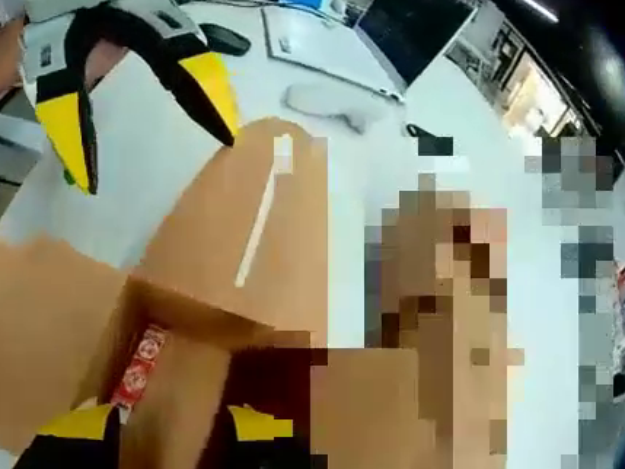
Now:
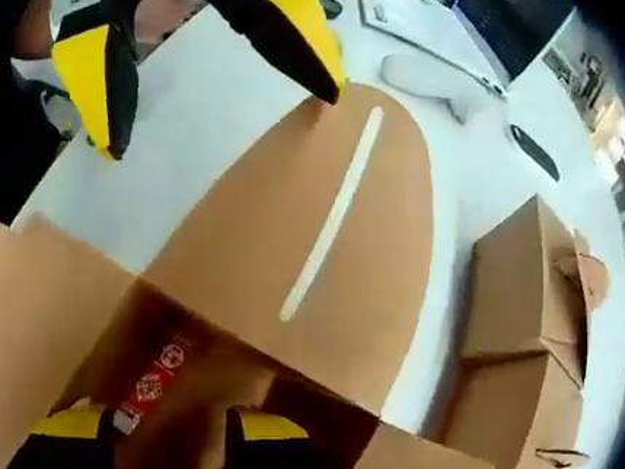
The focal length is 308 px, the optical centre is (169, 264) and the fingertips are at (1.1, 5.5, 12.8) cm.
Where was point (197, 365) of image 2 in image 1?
[170, 352]
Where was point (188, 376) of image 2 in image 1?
[165, 363]
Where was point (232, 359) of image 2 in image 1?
[197, 344]
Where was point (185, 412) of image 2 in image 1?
[171, 394]
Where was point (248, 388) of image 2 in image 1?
[214, 367]
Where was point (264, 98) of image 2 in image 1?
[192, 134]
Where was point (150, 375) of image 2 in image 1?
[133, 367]
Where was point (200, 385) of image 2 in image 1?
[176, 369]
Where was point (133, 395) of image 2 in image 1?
[122, 387]
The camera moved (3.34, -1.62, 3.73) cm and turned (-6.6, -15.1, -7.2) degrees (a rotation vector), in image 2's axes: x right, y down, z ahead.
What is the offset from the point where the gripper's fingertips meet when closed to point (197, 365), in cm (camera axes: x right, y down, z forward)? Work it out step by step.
Match in image 1: (170, 352)
Lens distortion: small
Corrected for the turn = (170, 352) rotated by (6.6, 15.1, 7.2) degrees = (243, 321)
Shift in x = 243 - 197 = 46 px
Pixels from centre = 243 - 169 = 74 px
Depth = (focal length * move right - pixels from centre * move ahead) / shift = (308 * 3.34 - 74 * 3.73) / 46 = (1028.72 - 276.02) / 46 = 752.7 / 46 = 16.4 cm
Right of the camera ~ 1.5 cm
Down from the camera ~ 5.6 cm
From the fingertips = (right, down, depth) - fingertips = (1.5, 5.6, 16.4) - (1.1, 5.5, 12.8) = (0.4, 0.1, 3.6) cm
Is that point where the fingertips would close? no
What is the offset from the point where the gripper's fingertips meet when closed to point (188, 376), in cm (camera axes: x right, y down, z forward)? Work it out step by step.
Match in image 1: (165, 363)
Lens distortion: small
Corrected for the turn = (165, 363) rotated by (6.6, 15.1, 7.2) degrees = (236, 331)
Shift in x = 236 - 188 = 48 px
Pixels from centre = 236 - 169 = 67 px
Depth = (focal length * move right - pixels from centre * move ahead) / shift = (308 * 3.34 - 67 * 3.73) / 48 = (1028.72 - 249.91) / 48 = 778.81 / 48 = 16.2 cm
Right of the camera ~ 1.1 cm
Down from the camera ~ 6.2 cm
From the fingertips = (right, down, depth) - fingertips = (1.1, 6.2, 16.2) - (1.1, 5.5, 12.8) = (0.0, 0.7, 3.4) cm
Is that point where the fingertips would close? no
